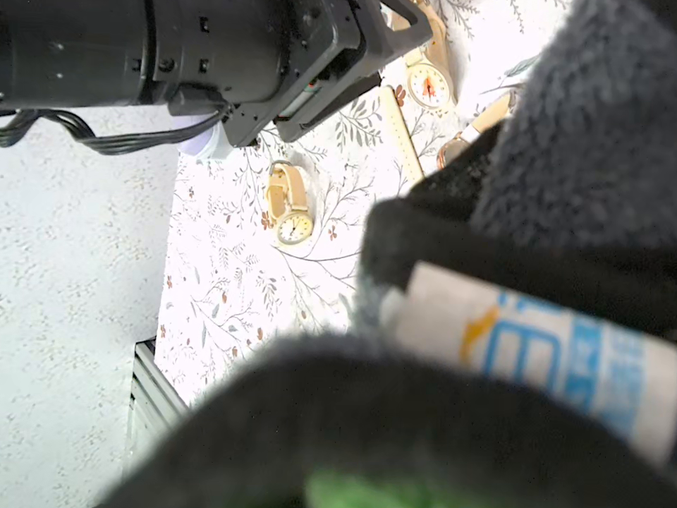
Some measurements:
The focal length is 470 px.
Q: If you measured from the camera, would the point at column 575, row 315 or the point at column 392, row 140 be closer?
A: The point at column 575, row 315.
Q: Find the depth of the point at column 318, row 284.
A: 43.7 cm.
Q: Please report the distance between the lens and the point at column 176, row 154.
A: 75.0 cm.
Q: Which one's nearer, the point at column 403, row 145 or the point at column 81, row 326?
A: The point at column 403, row 145.
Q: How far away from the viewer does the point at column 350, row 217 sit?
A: 40.0 cm.
